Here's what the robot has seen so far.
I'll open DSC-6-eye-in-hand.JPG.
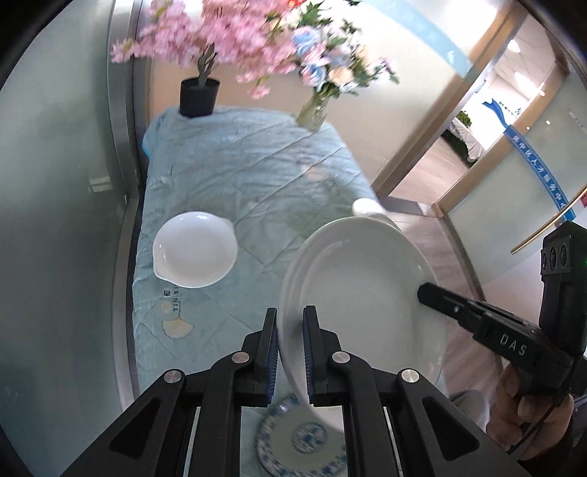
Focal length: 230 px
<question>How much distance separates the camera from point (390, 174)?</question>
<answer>Approximately 125.2 centimetres</answer>
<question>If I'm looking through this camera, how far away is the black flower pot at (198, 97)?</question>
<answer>Approximately 50.7 centimetres</answer>
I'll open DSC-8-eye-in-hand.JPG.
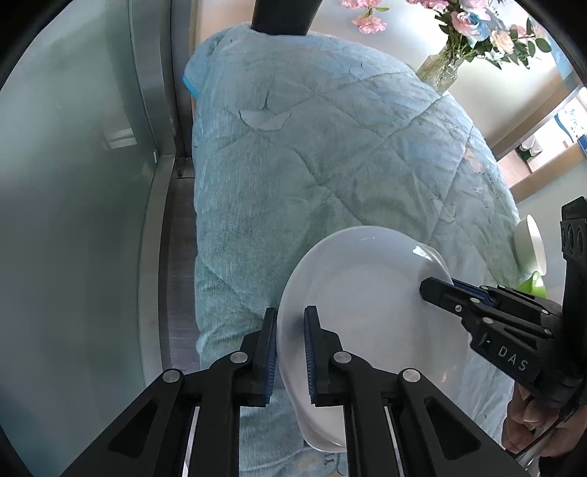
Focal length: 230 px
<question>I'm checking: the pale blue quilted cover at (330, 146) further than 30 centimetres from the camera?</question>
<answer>No</answer>
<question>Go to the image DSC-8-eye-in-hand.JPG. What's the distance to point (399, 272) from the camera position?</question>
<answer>Approximately 15.5 centimetres</answer>
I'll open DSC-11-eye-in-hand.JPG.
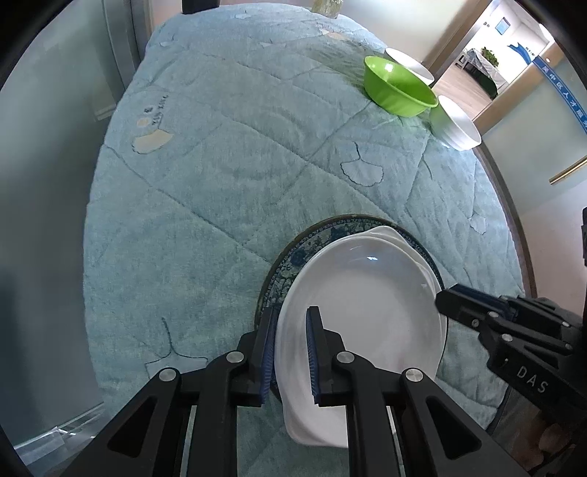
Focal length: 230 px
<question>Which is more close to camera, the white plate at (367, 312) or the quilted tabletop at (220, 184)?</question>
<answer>The white plate</answer>
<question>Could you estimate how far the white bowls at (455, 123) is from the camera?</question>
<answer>Approximately 21.8 centimetres</answer>
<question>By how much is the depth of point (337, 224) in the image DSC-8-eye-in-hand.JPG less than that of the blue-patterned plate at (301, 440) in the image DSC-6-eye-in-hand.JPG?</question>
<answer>10.8 centimetres</answer>
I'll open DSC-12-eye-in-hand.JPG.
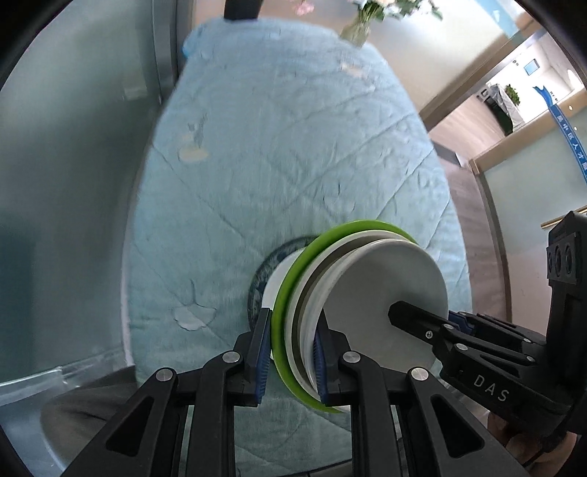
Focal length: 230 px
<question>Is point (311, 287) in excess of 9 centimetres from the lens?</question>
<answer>Yes</answer>
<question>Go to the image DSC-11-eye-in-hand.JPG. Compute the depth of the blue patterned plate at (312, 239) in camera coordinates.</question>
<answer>Approximately 16.8 centimetres</answer>
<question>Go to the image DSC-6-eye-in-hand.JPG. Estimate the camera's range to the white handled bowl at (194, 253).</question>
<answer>Approximately 36.4 centimetres</answer>
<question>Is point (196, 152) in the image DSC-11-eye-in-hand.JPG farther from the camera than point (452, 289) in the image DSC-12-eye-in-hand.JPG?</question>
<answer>No</answer>
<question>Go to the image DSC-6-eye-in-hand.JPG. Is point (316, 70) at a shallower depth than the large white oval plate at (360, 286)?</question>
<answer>No</answer>
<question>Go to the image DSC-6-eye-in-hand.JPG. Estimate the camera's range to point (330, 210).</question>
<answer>Approximately 52.8 centimetres</answer>
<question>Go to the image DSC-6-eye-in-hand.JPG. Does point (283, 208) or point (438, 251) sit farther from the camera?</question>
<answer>Point (438, 251)</answer>
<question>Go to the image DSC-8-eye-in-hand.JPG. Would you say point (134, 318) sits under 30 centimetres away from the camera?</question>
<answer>No</answer>
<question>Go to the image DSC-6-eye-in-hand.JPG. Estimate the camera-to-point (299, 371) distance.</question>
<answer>Approximately 11.1 centimetres</answer>
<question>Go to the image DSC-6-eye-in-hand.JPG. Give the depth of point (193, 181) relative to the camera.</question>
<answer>Approximately 43.6 centimetres</answer>
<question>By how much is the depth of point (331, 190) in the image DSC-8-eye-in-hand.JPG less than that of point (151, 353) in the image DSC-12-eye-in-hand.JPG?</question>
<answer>4.5 centimetres</answer>
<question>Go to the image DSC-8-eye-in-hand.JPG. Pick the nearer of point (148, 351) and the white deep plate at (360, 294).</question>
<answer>The white deep plate at (360, 294)</answer>
